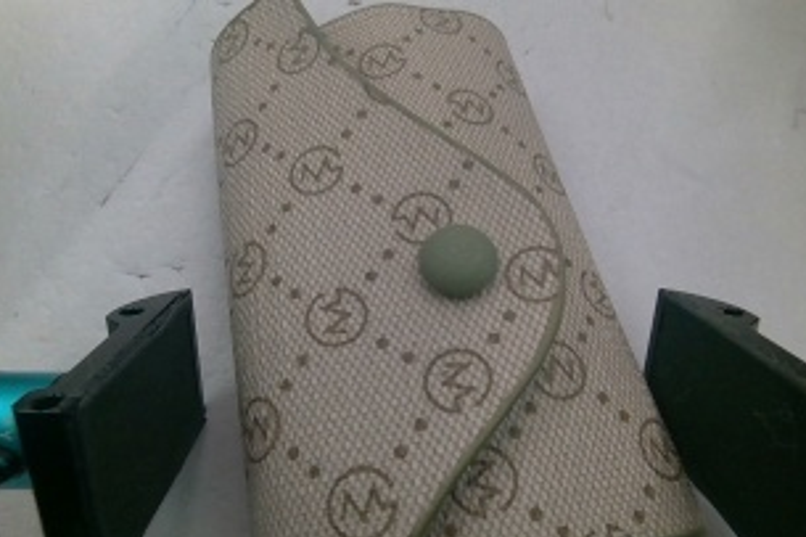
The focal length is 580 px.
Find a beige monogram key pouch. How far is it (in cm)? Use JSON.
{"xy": [392, 265], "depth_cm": 7.8}
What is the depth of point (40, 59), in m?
0.135
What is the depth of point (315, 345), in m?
0.076
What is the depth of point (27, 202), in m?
0.117
